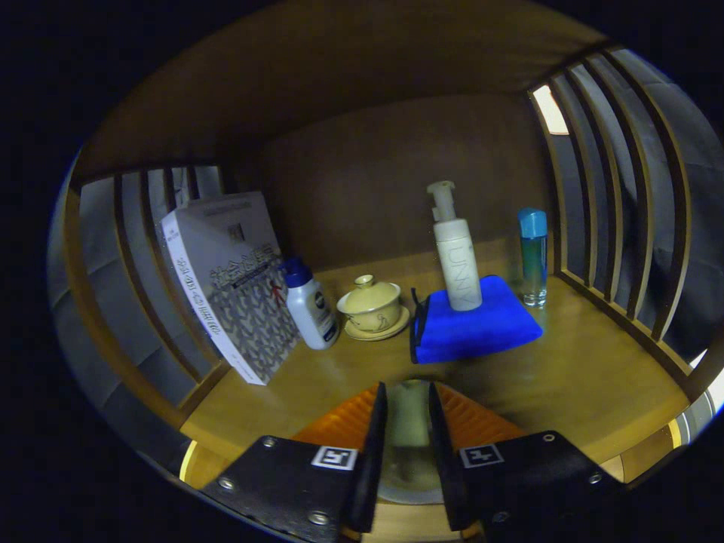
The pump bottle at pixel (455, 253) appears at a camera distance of 0.269 meters.
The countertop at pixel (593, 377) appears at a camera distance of 0.121 meters.
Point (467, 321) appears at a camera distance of 0.251 meters.
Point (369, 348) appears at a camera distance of 0.289 meters.
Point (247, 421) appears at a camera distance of 0.199 meters.
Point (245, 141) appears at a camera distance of 0.319 meters.
